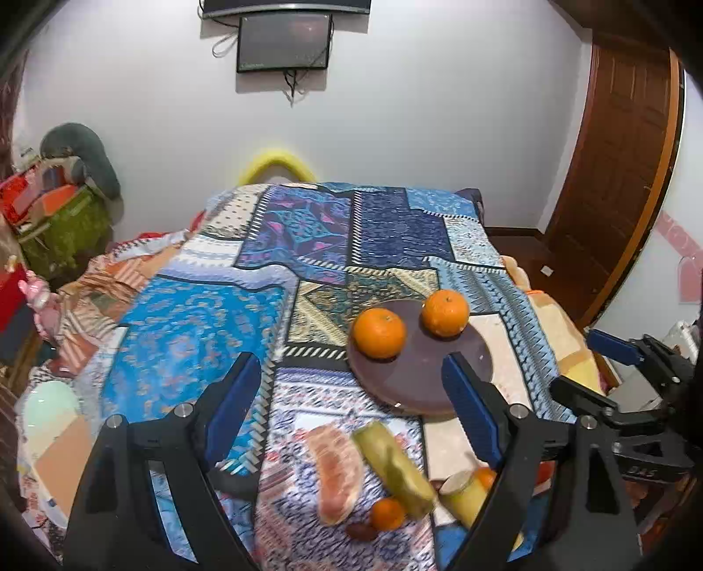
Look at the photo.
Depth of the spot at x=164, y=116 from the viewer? 853 millimeters from the camera.
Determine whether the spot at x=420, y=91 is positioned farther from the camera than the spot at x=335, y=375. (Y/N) Y.
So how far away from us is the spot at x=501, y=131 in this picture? 1297 millimeters from the camera.
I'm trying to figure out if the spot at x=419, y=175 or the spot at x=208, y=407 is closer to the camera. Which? That's the spot at x=208, y=407.
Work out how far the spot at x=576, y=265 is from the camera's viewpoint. Roughly 1538 millimeters.
